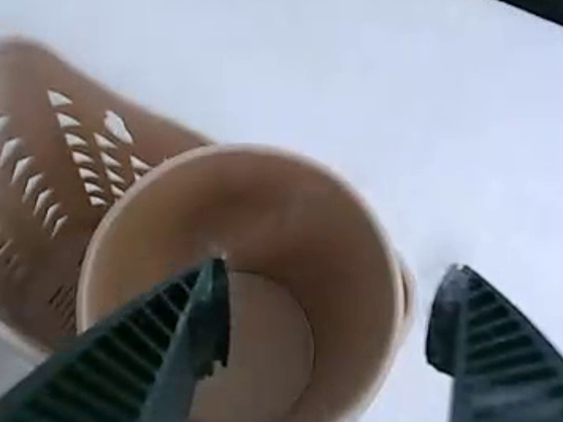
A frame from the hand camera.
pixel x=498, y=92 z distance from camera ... 42.3 centimeters
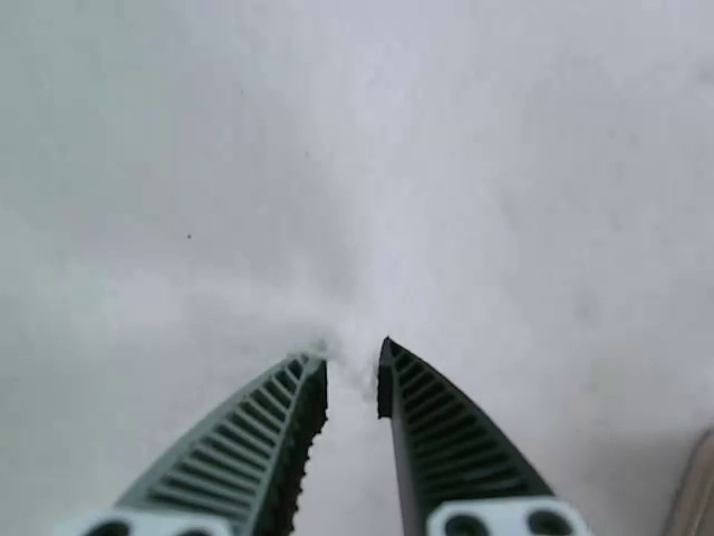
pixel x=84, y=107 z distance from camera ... 14.3 centimeters
